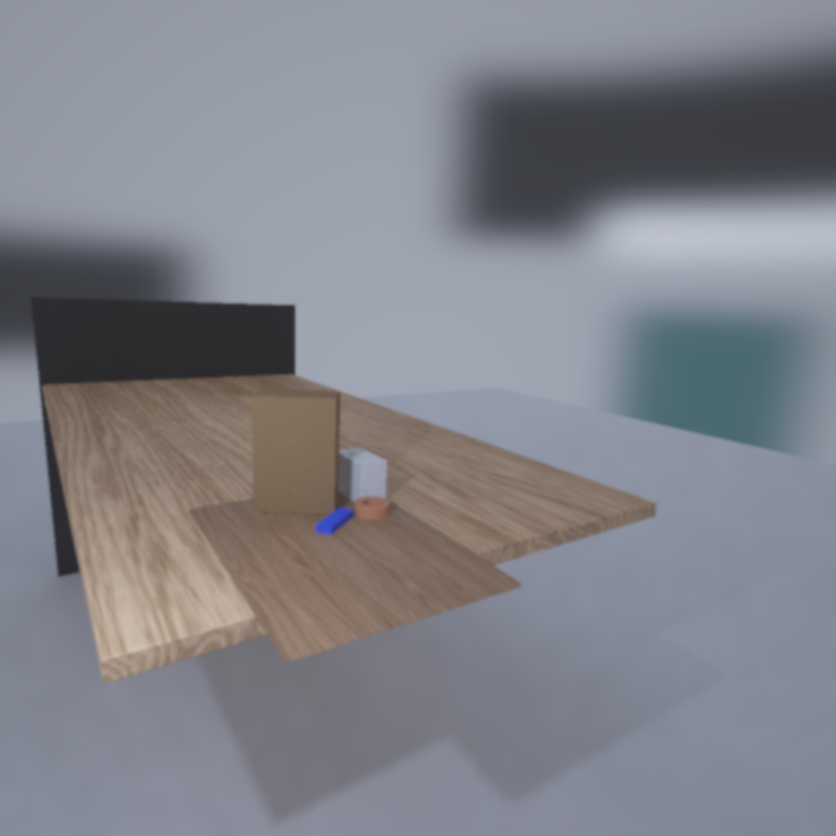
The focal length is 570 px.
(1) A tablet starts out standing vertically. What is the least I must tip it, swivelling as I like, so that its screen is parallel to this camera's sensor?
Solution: 12 deg
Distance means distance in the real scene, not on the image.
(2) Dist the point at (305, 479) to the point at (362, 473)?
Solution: 10.1 centimeters
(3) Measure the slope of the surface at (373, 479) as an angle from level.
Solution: 90 deg
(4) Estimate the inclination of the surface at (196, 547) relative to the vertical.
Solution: 90 deg
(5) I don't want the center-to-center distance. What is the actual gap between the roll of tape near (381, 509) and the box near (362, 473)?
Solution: 1.1 centimeters
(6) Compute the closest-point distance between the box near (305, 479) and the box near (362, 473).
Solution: 1.7 centimeters
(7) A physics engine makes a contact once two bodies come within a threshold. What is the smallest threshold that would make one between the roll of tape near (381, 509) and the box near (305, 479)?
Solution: 3.3 centimeters
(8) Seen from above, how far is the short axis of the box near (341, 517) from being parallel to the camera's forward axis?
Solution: 71 deg
